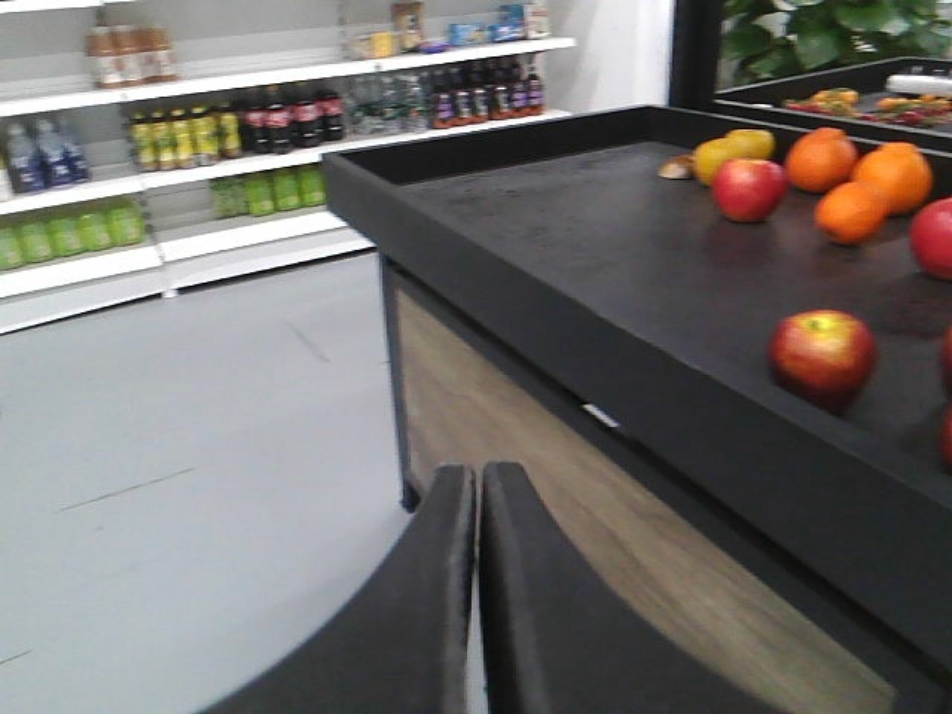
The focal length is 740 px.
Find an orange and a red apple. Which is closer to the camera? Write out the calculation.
Orange: pixel (851, 211), depth ≈ 90.3 cm
Red apple: pixel (821, 348), depth ≈ 55.9 cm
Compare the depths: 55.9 < 90.3
Closer: red apple
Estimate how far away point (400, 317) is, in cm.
131.9
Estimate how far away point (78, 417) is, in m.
2.026
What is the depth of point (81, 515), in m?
1.635
